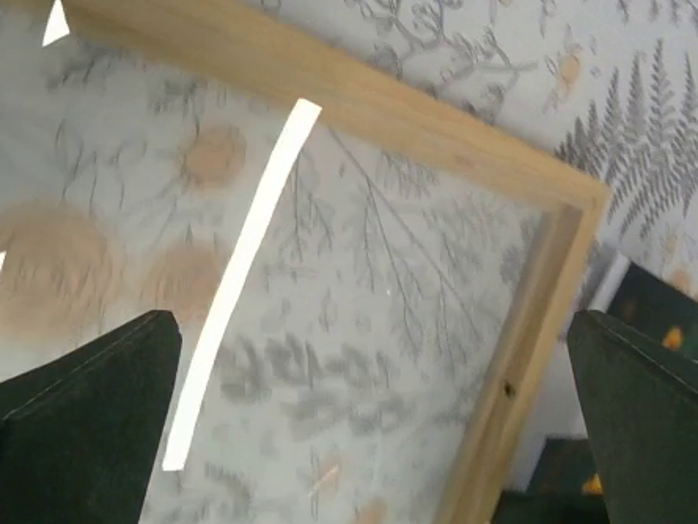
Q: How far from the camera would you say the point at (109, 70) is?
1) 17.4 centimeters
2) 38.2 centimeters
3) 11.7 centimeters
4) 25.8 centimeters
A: 1
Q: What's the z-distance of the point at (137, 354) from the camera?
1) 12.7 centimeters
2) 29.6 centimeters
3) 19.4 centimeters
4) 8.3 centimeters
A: 1
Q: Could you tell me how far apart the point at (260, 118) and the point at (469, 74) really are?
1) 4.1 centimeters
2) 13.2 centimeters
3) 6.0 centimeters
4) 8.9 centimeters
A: 4
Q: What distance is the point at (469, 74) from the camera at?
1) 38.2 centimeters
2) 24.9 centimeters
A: 2
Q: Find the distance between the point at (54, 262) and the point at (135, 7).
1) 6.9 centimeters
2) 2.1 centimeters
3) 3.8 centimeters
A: 1
